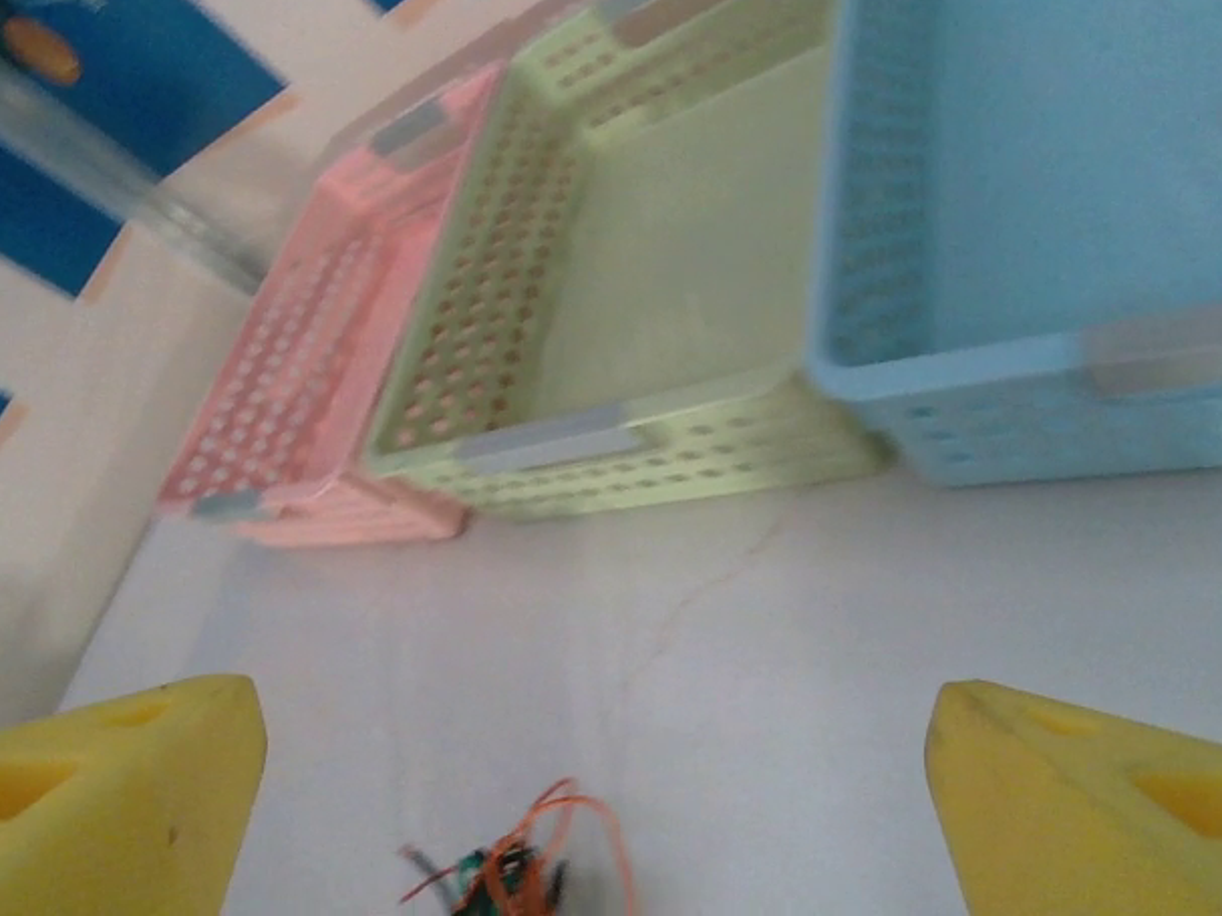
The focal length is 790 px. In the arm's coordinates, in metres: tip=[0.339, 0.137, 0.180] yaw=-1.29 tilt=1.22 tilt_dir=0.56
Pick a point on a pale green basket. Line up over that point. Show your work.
Pale green basket: pixel (598, 357)
Where the gripper would land: (995, 893)
Gap right in the picture ≈ -0.119 m
Gap up in the picture ≈ 0.250 m
Picture right, in the arm's axes = (cos(yaw), sin(yaw)) = (cos(-1.29), sin(-1.29)) = (0.277, -0.961)
Picture up, in the arm's axes = (-sin(yaw), cos(yaw)) = (0.961, 0.277)
Move = gap right × picture right + gap up × picture up = -0.119 × (0.277, -0.961) + 0.250 × (0.961, 0.277) = (0.207, 0.184) m
New position = tip + move = (0.339, 0.137) + (0.207, 0.184) = (0.546, 0.321) m
Length of the move = √(0.207² + 0.184²) = 0.277 m
Already lined up (within 0.02 m)? 0.277 ≥ 0.02, so no
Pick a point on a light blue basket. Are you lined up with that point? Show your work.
Light blue basket: pixel (1023, 280)
Where the gripper would land: (995, 893)
Gap right in the picture ≈ 0.066 m
Gap up in the picture ≈ 0.184 m
Picture right, in the arm's axes = (cos(yaw), sin(yaw)) = (cos(-1.29), sin(-1.29)) = (0.277, -0.961)
Picture up, in the arm's axes = (-sin(yaw), cos(yaw)) = (0.961, 0.277)
Move = gap right × picture right + gap up × picture up = 0.066 × (0.277, -0.961) + 0.184 × (0.961, 0.277) = (0.195, -0.012) m
New position = tip + move = (0.339, 0.137) + (0.195, -0.012) = (0.534, 0.125) m
Length of the move = √(0.195² + (-0.012)²) = 0.195 m
Lined up (within 0.02 m)? 0.195 ≥ 0.02, so no
